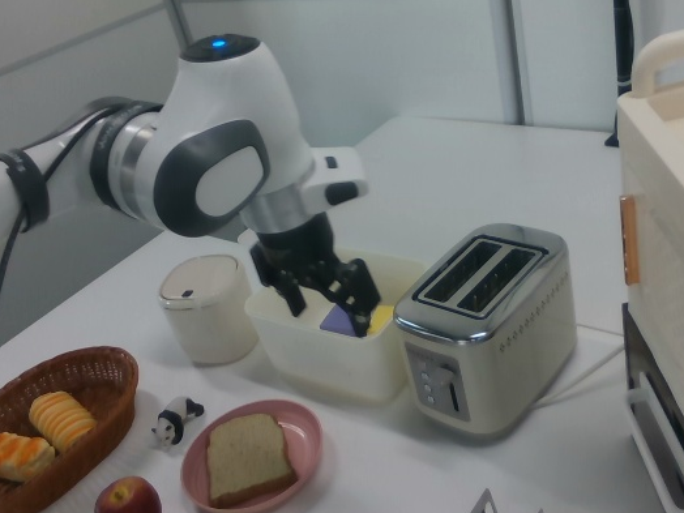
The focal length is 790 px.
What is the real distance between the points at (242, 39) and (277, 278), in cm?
30.2
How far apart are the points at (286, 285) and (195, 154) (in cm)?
25.9
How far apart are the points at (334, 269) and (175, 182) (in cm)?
22.8
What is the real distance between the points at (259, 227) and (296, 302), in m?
0.173
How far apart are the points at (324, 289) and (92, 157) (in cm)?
26.7
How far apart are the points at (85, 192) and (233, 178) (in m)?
0.145
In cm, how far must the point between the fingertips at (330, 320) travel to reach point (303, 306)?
4.4
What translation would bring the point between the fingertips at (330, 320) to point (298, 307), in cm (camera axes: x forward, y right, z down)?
1.7, -3.9, -1.4
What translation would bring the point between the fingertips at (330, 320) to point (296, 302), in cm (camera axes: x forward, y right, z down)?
1.3, -4.0, -2.0
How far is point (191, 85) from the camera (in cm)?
65.3
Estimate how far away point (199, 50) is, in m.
0.669
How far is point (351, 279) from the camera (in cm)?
79.4
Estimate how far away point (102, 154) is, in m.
0.673
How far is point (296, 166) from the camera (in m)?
0.728
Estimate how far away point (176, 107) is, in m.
0.651
